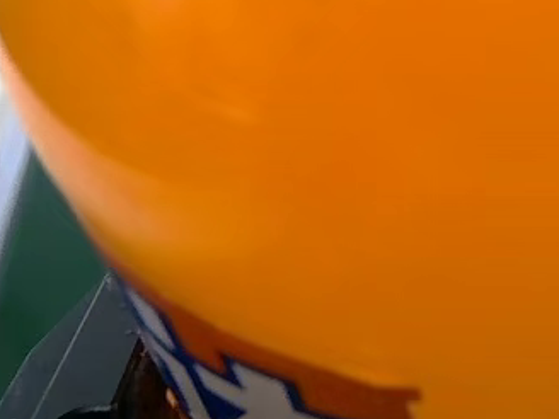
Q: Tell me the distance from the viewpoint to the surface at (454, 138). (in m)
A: 0.043
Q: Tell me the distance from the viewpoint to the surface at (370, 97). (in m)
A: 0.044
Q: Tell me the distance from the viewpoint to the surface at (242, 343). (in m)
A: 0.053
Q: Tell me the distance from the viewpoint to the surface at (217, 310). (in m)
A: 0.053
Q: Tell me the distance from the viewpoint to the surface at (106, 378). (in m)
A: 0.067
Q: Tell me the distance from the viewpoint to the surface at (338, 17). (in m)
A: 0.043
